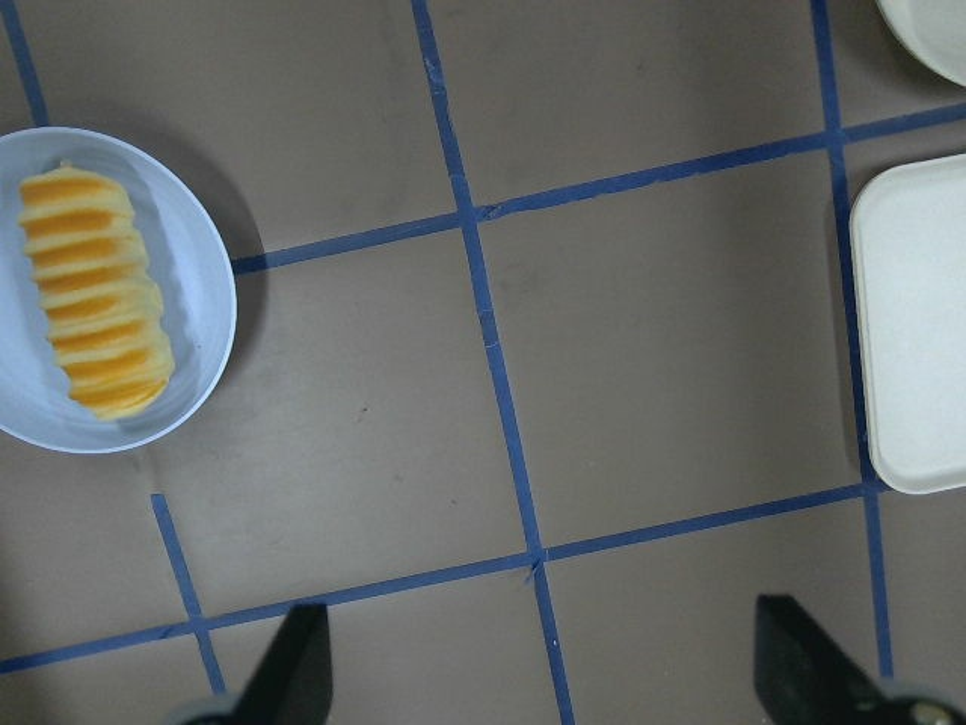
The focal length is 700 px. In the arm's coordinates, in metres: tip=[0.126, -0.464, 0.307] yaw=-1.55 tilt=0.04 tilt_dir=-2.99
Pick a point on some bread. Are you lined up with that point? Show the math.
Bread: at (101, 302)
Spot straight below the gripper: (502, 385)
Offset right in the picture ≈ -0.237 m
Offset up in the picture ≈ 0.063 m
Picture right, in the arm's axes = (cos(yaw), sin(yaw)) = (cos(-1.55), sin(-1.55)) = (0.021, -1.000)
Picture up, in the arm's axes = (-sin(yaw), cos(yaw)) = (1.000, 0.021)
Move = offset right × picture right + offset up × picture up = -0.237 × (0.021, -1.000) + 0.063 × (1.000, 0.021) = (0.058, 0.238) m
New position = tip + move = (0.126, -0.464) + (0.058, 0.238) = (0.184, -0.226) m
Length of the move = √(0.058² + 0.238²) = 0.245 m
Lined up (within 0.02 m)? 0.245 ≥ 0.02, so no
